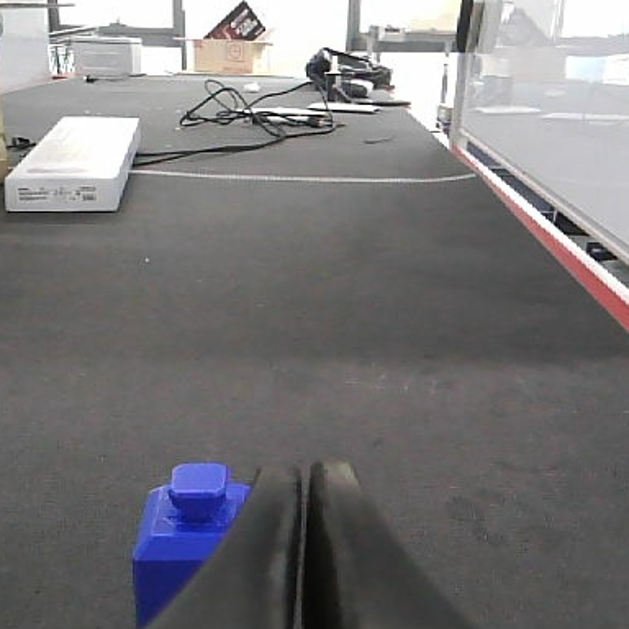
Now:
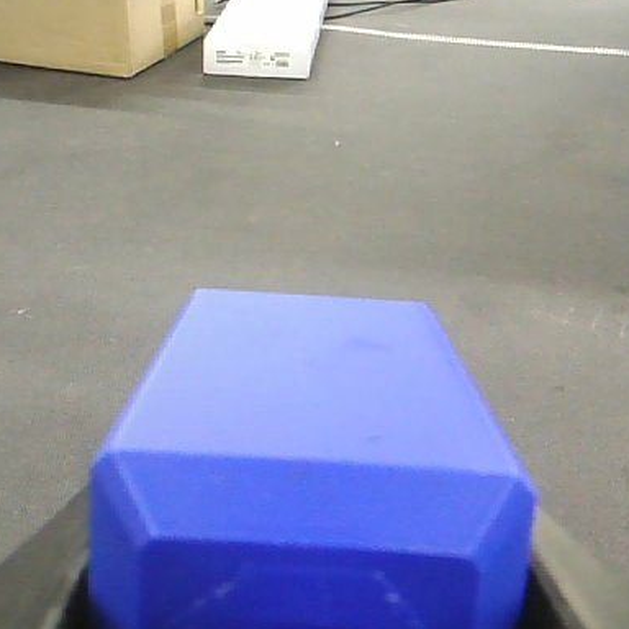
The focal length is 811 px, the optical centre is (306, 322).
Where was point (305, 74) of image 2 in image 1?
[113, 207]
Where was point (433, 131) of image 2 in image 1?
[242, 246]
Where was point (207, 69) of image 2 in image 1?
[9, 207]
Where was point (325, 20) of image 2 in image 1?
[132, 166]
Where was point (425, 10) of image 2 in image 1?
[229, 157]
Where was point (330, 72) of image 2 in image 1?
[138, 206]
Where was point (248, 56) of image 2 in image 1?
[52, 192]
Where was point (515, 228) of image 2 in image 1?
[325, 316]
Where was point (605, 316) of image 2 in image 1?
[416, 379]
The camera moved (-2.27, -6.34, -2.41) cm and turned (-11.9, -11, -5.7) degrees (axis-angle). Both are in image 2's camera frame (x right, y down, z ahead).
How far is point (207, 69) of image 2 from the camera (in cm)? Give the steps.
In image 1: (9, 207)
Lens distortion: small
Corrected for the turn = (9, 207) rotated by (11.9, 11, 5.7) degrees = (186, 15)
Parallax in y = 15 - 69 = -54 px
Pixels from centre = 15 - 322 = -307 px
Depth = (focal length · move down - pixels from centre · move ahead) / parallax = (811 · (-6.34) - (-307) · (-2.41)) / (-54) = (-5141.74 - 739.87) / (-54) = -5881.61 / (-54) = 108.9 cm
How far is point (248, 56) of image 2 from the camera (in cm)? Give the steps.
In image 1: (52, 192)
Lens distortion: small
Corrected for the turn = (52, 192) rotated by (11.9, 11, 5.7) degrees = (228, 1)
Parallax in y = 1 - 56 = -55 px
Pixels from centre = 1 - 322 = -321 px
Depth = (focal length · move down - pixels from centre · move ahead) / parallax = (811 · (-6.34) - (-321) · (-2.41)) / (-55) = (-5141.74 - 773.61) / (-55) = -5915.35 / (-55) = 107.6 cm
